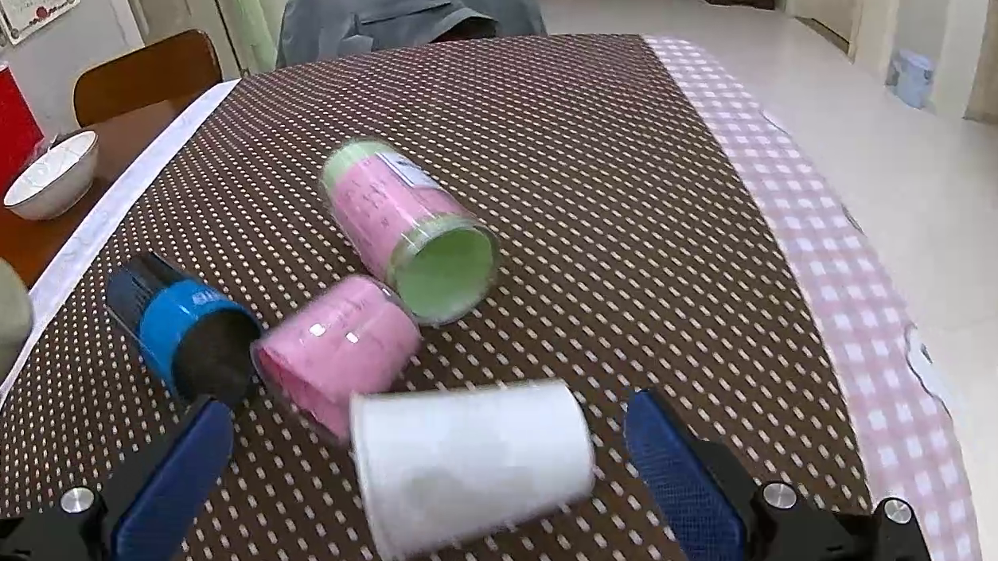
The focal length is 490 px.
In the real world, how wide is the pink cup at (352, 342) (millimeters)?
58
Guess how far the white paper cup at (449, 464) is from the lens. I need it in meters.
0.165
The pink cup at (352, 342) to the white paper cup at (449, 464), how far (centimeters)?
7.9
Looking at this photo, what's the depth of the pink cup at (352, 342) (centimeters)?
22.2
